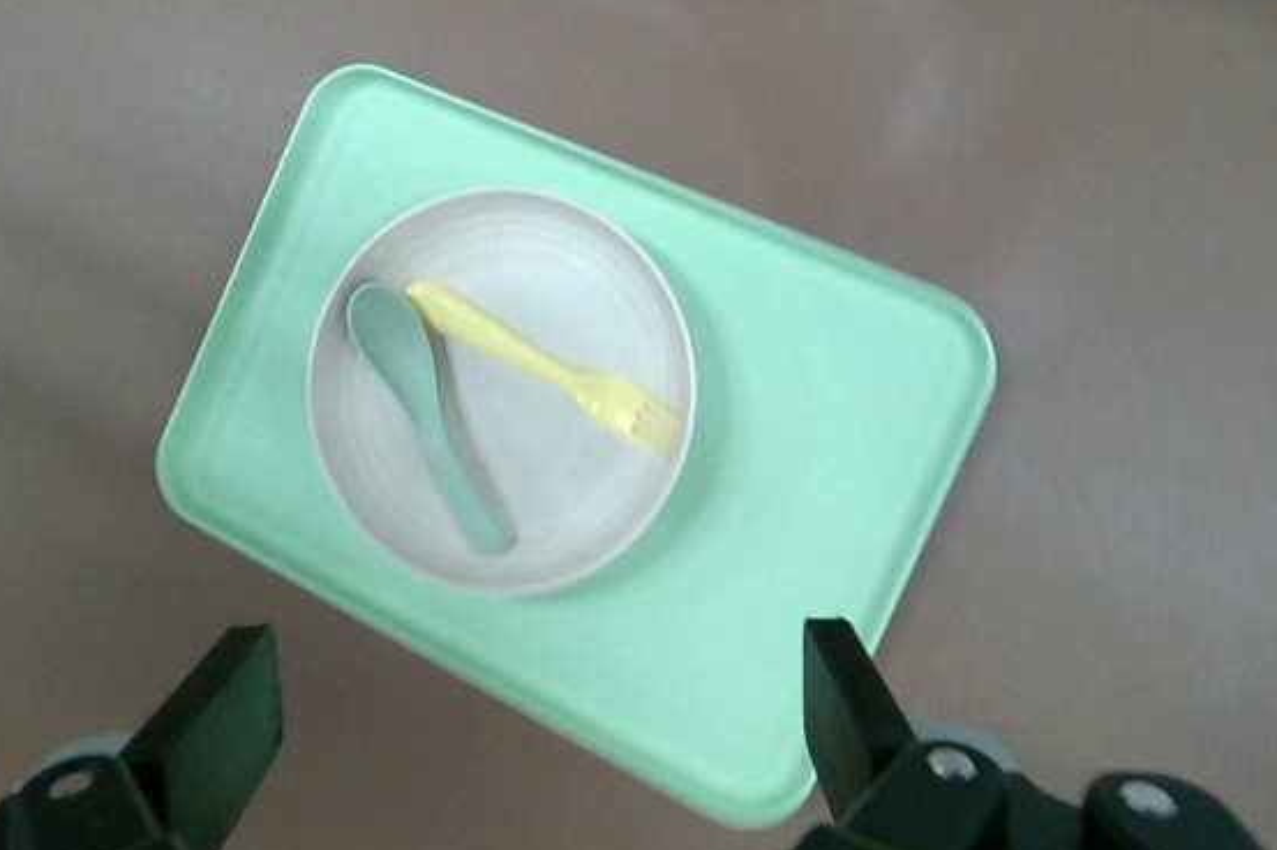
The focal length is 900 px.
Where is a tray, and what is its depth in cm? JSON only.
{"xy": [827, 449], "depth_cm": 42.2}
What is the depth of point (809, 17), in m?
0.440
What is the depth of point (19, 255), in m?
0.523
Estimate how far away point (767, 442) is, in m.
0.428
